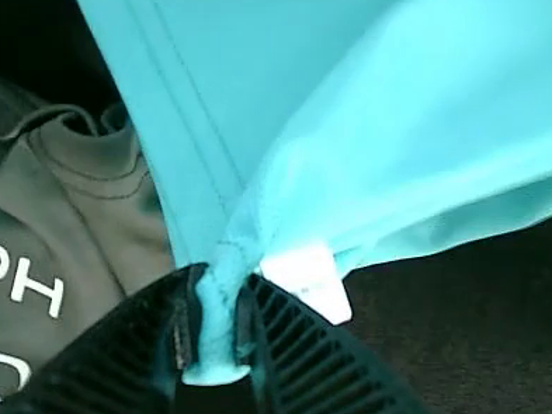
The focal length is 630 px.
camera depth of the spot at (115, 365): 9.8 cm
farther from camera (the spot at (388, 381) vs the spot at (65, 70)): The spot at (65, 70)
depth of the spot at (488, 376): 23.9 cm
